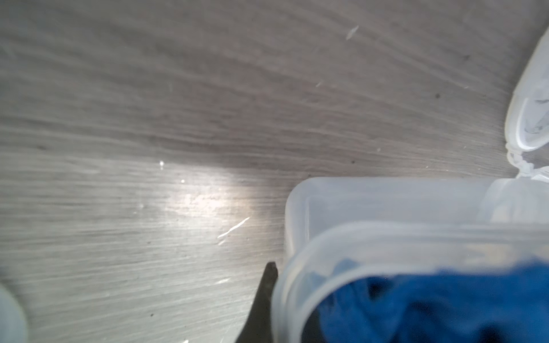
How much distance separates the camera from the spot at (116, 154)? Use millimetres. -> Around 83 millimetres.
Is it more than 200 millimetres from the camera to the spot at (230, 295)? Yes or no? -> no
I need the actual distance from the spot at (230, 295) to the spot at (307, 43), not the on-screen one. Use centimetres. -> 16.8 centimetres or so.
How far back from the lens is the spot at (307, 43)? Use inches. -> Around 3.6 inches.
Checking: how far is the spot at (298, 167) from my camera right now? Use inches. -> Roughly 4.7 inches from the viewpoint.
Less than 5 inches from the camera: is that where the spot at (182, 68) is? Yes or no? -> yes
